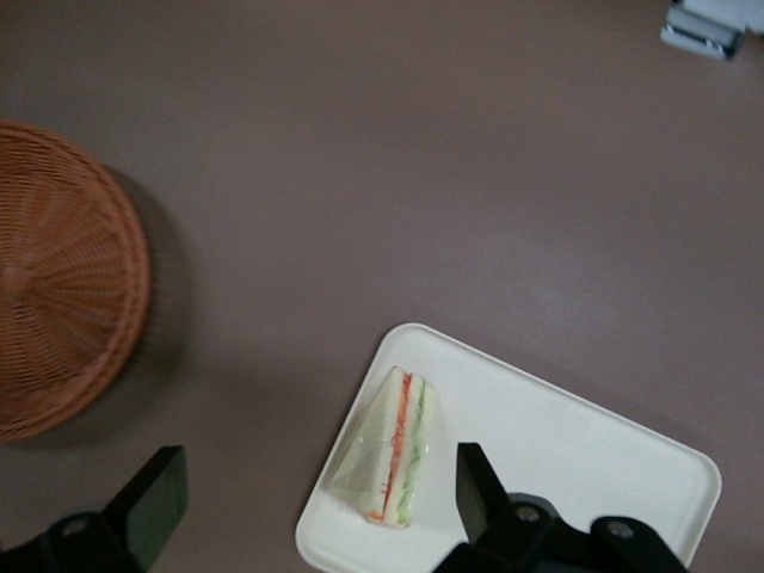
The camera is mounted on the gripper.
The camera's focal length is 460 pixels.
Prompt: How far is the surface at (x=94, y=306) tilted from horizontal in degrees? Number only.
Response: 2

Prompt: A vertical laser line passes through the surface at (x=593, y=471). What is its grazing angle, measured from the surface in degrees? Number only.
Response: 89

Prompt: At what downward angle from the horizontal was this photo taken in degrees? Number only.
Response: 87

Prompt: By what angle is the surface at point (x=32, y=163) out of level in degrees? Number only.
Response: 50

